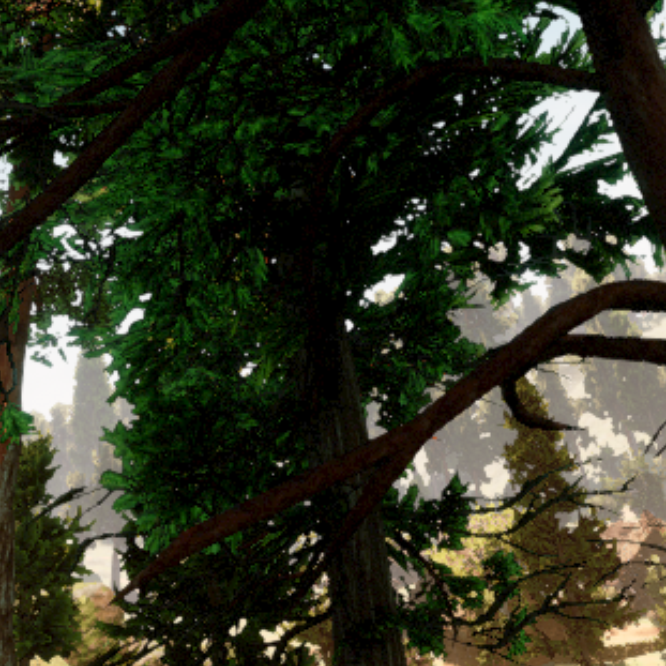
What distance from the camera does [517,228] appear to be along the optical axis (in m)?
11.1

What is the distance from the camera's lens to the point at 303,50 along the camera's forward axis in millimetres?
2563

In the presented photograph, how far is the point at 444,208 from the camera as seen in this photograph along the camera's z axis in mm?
4865

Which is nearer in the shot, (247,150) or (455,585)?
(247,150)

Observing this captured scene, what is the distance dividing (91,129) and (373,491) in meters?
5.43

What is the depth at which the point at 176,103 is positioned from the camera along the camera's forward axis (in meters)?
4.16

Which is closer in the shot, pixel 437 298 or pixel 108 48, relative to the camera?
pixel 108 48

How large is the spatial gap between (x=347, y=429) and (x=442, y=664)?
203ft

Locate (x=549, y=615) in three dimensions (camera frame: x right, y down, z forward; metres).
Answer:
(14.87, 19.23, 49.08)

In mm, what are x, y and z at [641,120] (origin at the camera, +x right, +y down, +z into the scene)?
(1687, -1179, 3720)

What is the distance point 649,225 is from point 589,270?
73.5 inches

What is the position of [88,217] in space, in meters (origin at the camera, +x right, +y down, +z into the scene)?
(-1.29, -0.62, 3.55)

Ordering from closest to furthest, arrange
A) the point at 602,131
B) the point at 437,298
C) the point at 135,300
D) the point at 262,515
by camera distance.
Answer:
the point at 262,515, the point at 135,300, the point at 437,298, the point at 602,131

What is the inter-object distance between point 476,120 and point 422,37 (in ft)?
23.6

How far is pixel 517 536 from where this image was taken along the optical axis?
4872cm

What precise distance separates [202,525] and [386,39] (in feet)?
6.46

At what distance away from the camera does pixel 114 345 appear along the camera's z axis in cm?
482

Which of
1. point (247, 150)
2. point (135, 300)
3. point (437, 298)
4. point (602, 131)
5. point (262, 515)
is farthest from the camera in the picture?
point (602, 131)

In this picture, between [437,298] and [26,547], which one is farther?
[26,547]

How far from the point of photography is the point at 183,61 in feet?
8.38

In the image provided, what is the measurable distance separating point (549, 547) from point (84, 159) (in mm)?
52701

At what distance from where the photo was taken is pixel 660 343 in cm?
399

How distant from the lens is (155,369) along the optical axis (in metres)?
4.29
